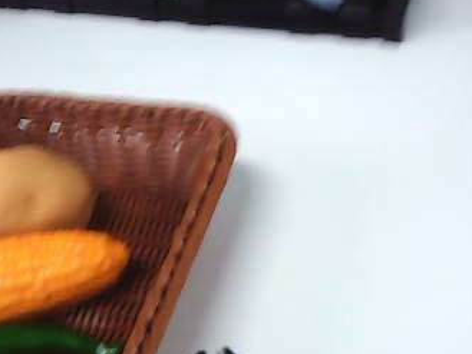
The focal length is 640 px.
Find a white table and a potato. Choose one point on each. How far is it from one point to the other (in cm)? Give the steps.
White table: at (406, 303), depth ≈ 37.1 cm
Potato: at (10, 192), depth ≈ 35.9 cm
Gap in the image plane ≈ 23.2 cm
Depth gap = 37.1 - 35.9 = 1.2 cm
Total distance = sqrt(gap in the image plane^2 + depth gap^2) = sqrt(23.2^2 + 1.2^2) = 23.2 cm
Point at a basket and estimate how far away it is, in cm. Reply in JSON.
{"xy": [161, 174], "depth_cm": 42.3}
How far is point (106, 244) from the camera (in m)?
0.36
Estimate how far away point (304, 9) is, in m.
0.55
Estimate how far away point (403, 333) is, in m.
0.36
